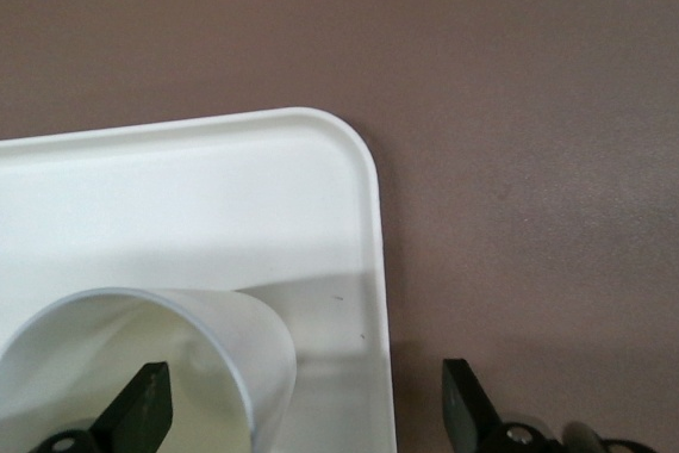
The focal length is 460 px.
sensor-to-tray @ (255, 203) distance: 20cm
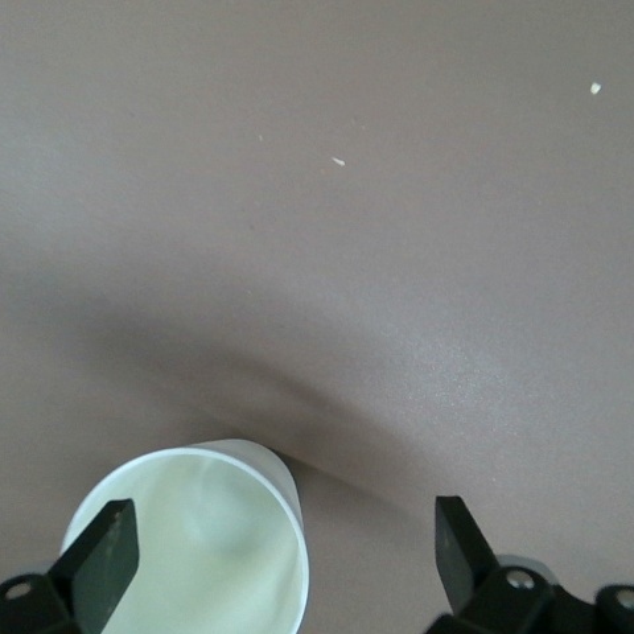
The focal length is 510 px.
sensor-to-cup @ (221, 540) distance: 23cm
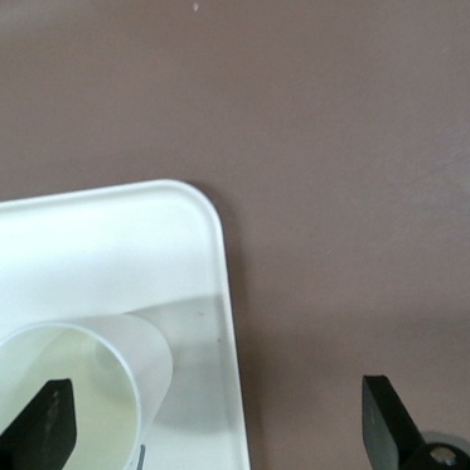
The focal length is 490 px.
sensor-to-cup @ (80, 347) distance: 28cm
